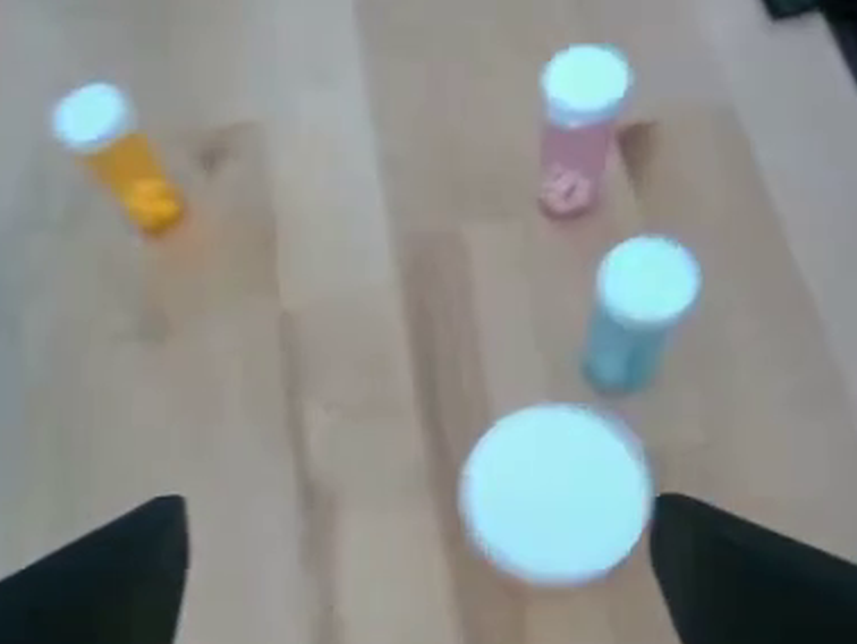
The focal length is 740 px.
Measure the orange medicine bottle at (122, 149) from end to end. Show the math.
Real span ≈ 6.4 cm
Edge pixels: (69, 93), (182, 214)
Span in the image = √((182 - 69)² + (214 - 93)²) = 166 px
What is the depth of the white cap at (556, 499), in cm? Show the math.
Real span ≈ 4.4 cm
Edge pixels: (556, 404), (556, 583)
Span in the image = 583 - 404 = 179 px
Distance = focal length × real span / span in the image = 740 × 4.4 / 179 = 18.2 cm
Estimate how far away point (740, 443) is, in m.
0.24
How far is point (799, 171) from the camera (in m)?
0.27
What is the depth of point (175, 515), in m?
0.10
